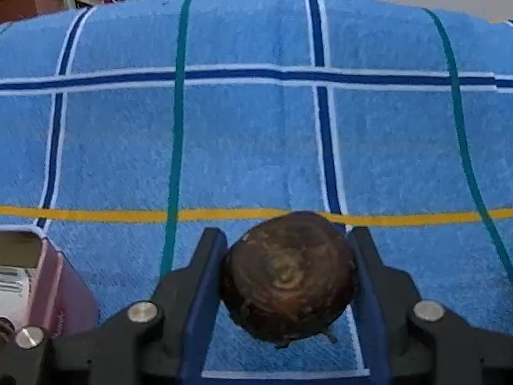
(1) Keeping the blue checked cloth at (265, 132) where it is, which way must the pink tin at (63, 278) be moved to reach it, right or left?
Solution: right
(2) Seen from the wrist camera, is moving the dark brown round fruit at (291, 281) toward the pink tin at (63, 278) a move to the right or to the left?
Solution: left
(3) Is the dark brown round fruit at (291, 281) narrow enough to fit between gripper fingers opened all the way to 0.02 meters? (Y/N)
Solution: N
